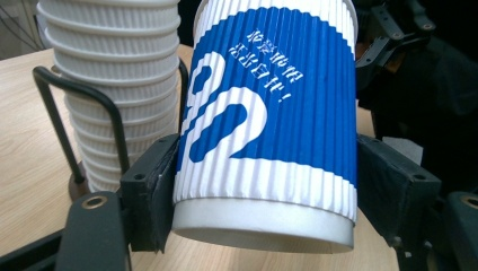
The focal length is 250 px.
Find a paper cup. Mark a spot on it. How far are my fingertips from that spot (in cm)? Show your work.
Where the fingertips would meet: pixel (260, 151), depth ~ 11.4 cm
Paper cup: pixel (266, 193), depth ~ 5.8 cm
Forward = object depth - fingertip depth = 5.8 - 11.4 = -5.6 cm
Right of the fingertips ~ -0.3 cm
Down from the fingertips ~ 0.6 cm
Straight-line distance = sqrt(forward**2 + right**2 + down**2) = sqrt((-5.6)**2 + (-0.3)**2 + 0.6**2) = 5.6 cm
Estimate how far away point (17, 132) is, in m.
0.274
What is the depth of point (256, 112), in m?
0.065
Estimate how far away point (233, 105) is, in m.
0.067
